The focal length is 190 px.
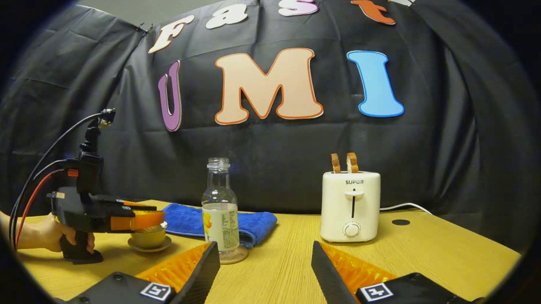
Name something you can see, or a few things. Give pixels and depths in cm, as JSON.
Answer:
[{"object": "teacup", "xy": [149, 238], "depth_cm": 24.9}]

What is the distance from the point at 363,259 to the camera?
0.254 meters

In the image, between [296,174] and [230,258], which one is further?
[296,174]

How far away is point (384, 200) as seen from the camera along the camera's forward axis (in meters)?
0.522

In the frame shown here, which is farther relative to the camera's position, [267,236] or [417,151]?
[417,151]

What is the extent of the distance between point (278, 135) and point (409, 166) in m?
0.466

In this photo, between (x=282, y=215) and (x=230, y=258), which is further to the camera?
(x=282, y=215)

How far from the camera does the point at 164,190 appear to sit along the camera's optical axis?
73.3 centimetres

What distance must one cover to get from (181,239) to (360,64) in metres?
0.823

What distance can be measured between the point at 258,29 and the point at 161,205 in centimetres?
96.4

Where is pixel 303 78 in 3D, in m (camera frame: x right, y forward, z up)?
(0.112, 0.587, 0.288)

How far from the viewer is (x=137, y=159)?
0.785 metres

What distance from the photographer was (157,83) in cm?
75.6

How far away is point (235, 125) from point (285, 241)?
1.520 feet

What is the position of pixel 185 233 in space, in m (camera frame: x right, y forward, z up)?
(-0.206, 0.372, -0.219)

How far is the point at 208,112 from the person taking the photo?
0.678 m

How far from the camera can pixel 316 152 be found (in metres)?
0.584

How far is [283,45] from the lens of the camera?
61.5 centimetres
